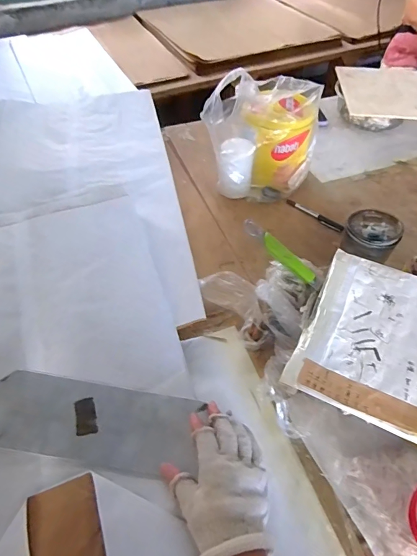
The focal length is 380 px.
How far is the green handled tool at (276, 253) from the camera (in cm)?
58.3
